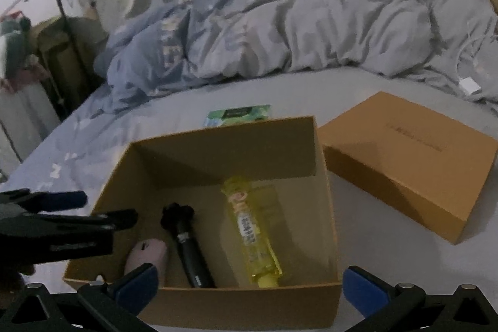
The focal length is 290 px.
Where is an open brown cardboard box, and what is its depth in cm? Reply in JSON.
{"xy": [238, 309], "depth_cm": 26.4}
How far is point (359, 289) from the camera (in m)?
0.111
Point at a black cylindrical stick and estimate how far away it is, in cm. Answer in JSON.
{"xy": [187, 243], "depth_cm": 38.0}
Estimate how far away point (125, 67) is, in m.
0.845
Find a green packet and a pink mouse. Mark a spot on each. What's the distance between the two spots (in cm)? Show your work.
Green packet: pixel (238, 114), depth ≈ 55.7 cm
Pink mouse: pixel (147, 254), depth ≈ 37.9 cm
Difference in the image plane ≈ 27.2 cm
Depth difference = 55.7 - 37.9 = 17.8 cm
Straight-line distance = √(difference in the image plane² + depth difference²) = √(27.2² + 17.8²) = 32.5 cm
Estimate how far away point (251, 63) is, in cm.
77.7
